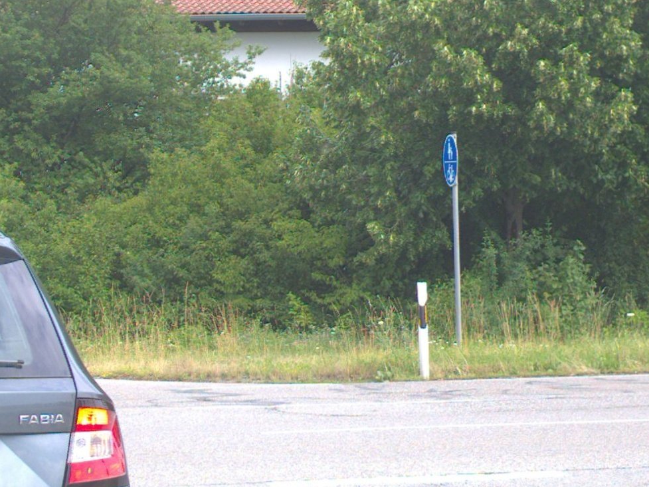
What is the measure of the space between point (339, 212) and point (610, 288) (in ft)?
15.7

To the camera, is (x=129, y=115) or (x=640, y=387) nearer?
(x=640, y=387)

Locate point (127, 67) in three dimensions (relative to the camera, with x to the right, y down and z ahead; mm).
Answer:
(-3265, -2893, 37556)

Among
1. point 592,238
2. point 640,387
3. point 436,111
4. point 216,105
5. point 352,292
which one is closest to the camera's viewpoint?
point 640,387

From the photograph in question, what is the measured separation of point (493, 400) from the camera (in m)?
20.0

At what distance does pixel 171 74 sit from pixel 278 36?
11.5 metres

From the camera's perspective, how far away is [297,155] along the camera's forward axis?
36.3 m

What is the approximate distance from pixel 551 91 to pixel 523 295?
340cm

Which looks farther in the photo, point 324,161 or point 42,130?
point 42,130

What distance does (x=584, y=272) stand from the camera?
32.2 metres

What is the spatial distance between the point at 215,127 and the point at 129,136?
2405 mm

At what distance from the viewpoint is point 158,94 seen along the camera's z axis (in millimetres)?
38620

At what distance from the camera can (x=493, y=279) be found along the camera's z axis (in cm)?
3206

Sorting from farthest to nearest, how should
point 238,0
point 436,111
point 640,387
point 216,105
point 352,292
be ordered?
point 238,0 > point 216,105 > point 352,292 > point 436,111 > point 640,387

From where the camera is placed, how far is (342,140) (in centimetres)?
3543

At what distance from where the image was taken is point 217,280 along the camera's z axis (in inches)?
1372

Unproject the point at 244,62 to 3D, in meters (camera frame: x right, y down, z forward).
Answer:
(-1.45, -3.23, 40.88)

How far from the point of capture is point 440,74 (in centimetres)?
3219

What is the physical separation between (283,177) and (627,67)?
7.88 meters

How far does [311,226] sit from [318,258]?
76 centimetres

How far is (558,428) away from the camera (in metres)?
16.4

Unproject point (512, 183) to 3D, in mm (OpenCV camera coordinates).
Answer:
(2657, -839, 32266)

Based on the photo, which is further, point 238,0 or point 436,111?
point 238,0
